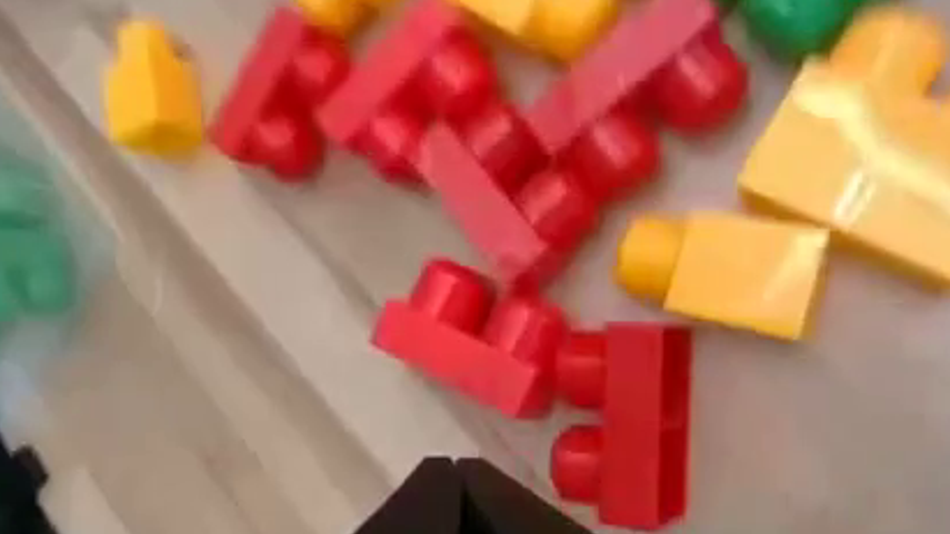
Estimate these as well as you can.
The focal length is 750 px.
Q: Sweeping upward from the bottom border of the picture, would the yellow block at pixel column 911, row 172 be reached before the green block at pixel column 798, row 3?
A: yes
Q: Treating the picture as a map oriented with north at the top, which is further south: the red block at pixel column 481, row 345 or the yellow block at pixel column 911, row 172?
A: the red block
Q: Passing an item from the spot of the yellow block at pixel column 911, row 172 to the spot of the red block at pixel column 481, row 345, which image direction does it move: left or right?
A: left
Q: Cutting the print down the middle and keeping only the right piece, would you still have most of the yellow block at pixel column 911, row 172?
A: yes
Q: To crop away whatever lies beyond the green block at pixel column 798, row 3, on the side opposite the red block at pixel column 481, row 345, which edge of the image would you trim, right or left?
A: right
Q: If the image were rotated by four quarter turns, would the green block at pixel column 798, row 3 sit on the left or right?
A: right
